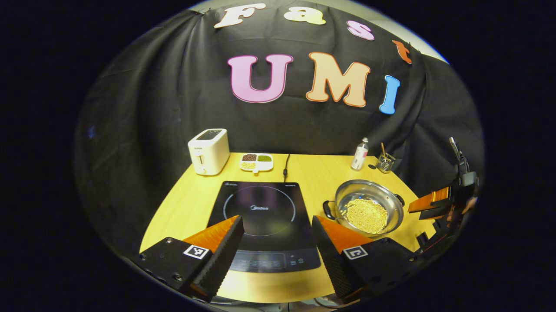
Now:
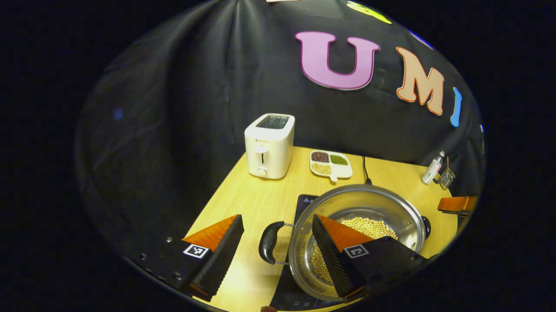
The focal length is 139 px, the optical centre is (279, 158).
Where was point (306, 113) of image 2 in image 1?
[237, 125]
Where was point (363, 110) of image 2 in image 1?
[282, 116]
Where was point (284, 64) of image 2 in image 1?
[219, 88]
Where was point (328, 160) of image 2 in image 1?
[255, 159]
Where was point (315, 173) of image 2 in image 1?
[242, 169]
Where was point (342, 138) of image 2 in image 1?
[268, 141]
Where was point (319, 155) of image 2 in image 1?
[249, 156]
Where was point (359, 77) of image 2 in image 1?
[274, 90]
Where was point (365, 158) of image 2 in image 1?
[290, 155]
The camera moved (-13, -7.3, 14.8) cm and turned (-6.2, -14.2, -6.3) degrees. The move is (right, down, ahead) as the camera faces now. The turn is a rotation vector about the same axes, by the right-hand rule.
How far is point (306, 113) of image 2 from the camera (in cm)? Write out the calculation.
Match in image 1: (237, 125)
Lens distortion: too large to triangulate
Depth by eye ≈ 51.8 cm
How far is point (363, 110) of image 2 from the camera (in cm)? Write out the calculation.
Match in image 1: (282, 116)
Lens distortion: too large to triangulate
Depth by eye ≈ 43.3 cm
